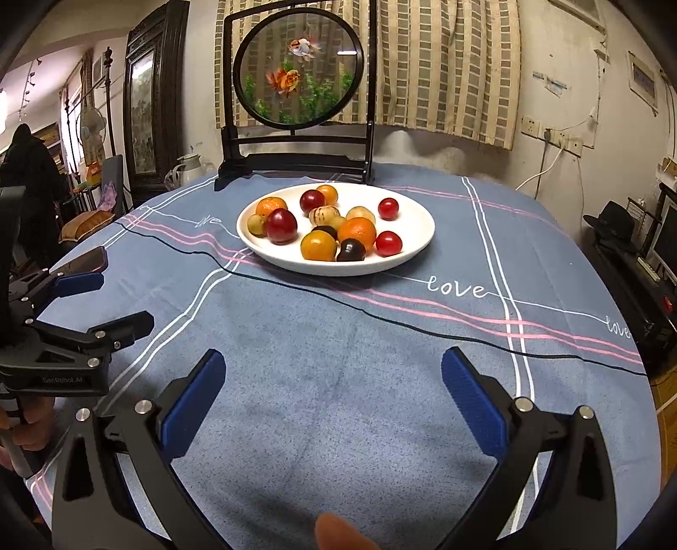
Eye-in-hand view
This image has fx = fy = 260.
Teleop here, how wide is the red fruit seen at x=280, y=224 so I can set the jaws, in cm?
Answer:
Something like 3.8 centimeters.
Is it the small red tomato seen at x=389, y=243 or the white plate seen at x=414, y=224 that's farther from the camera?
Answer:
Farther: the white plate
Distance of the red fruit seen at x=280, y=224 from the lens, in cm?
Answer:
Roughly 29.8 centimeters.
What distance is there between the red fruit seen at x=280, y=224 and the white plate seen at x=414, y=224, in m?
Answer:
That's roughly 0.178 meters.
